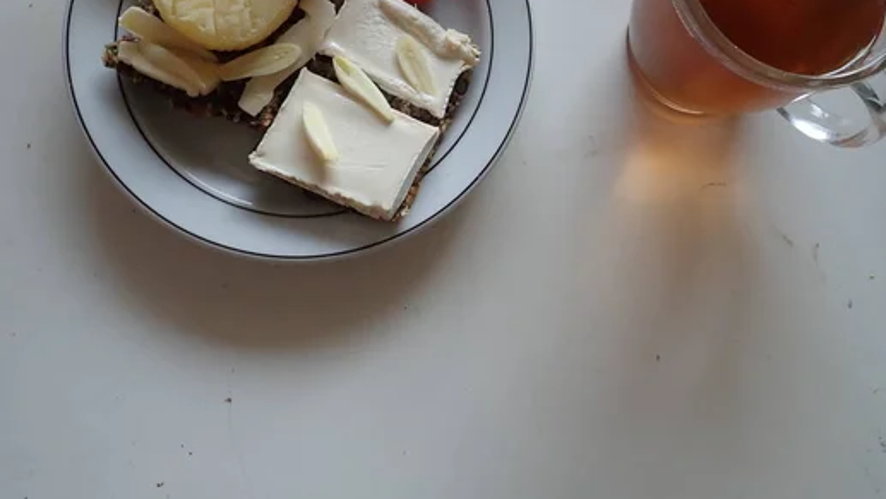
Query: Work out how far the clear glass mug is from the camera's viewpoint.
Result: 0.527 m.
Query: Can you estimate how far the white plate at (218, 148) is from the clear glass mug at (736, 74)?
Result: 0.206 m.
